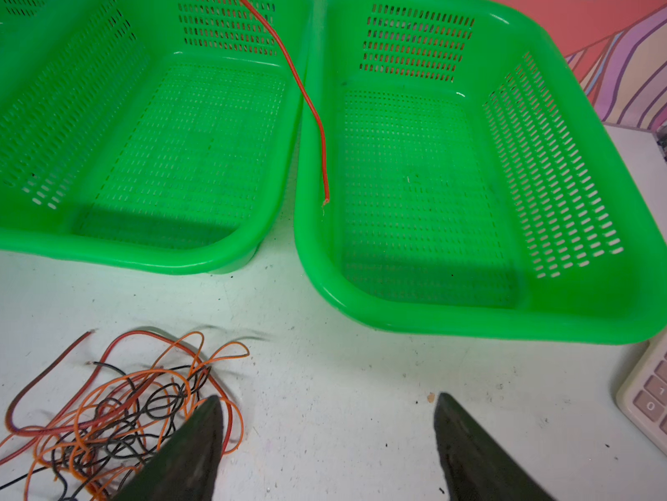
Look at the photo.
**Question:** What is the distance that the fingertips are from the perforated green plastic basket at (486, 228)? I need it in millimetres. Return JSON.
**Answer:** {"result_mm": 287}

